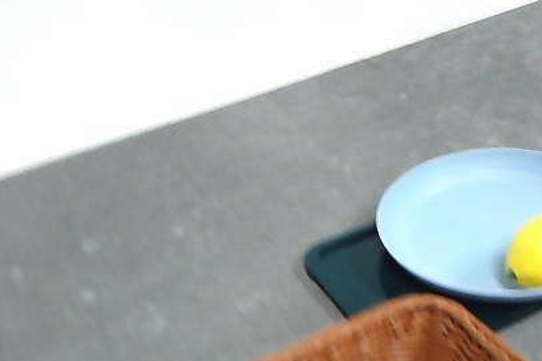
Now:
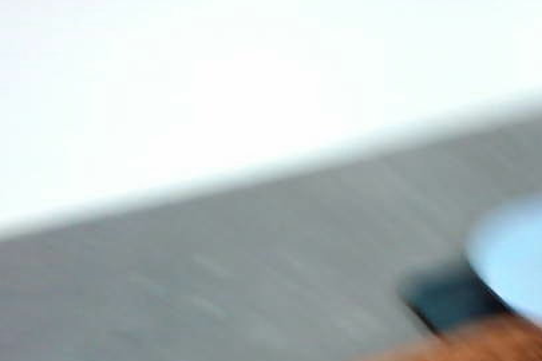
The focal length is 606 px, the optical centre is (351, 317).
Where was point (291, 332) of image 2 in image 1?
[185, 318]
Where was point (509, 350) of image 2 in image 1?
[408, 328]
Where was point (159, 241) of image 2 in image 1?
[30, 221]
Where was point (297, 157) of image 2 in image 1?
[177, 106]
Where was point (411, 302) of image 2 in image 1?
[312, 270]
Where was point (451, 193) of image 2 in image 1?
[347, 137]
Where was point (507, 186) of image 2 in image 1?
[405, 125]
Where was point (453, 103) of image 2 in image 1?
[341, 32]
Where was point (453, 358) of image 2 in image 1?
[350, 346]
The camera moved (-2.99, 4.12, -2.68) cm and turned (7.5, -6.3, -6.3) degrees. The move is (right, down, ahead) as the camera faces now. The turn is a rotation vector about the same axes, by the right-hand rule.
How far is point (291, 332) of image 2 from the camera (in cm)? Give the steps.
In image 1: (185, 318)
Lens distortion: small
Corrected for the turn = (185, 318) rotated by (-7.5, 6.3, 6.3) degrees = (250, 382)
Parallax in y = 382 - 332 = 50 px
Pixels from centre = 382 - 317 = 65 px
Depth = (focal length · move down - pixels from centre · move ahead) / parallax = (606 · 4.12 - 65 · (-2.68)) / 50 = (2496.72 - (-174.2)) / 50 = 2670.92 / 50 = 53.4 cm
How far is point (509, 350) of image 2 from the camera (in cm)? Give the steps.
In image 1: (408, 328)
Lens distortion: small
Corrected for the turn = (408, 328) rotated by (-7.5, 6.3, 6.3) degrees = (471, 419)
Parallax in y = 419 - 350 = 69 px
Pixels from centre = 419 - 317 = 102 px
Depth = (focal length · move down - pixels from centre · move ahead) / parallax = (606 · 4.12 - 102 · (-2.68)) / 69 = (2496.72 - (-273.36)) / 69 = 2770.08 / 69 = 40.1 cm
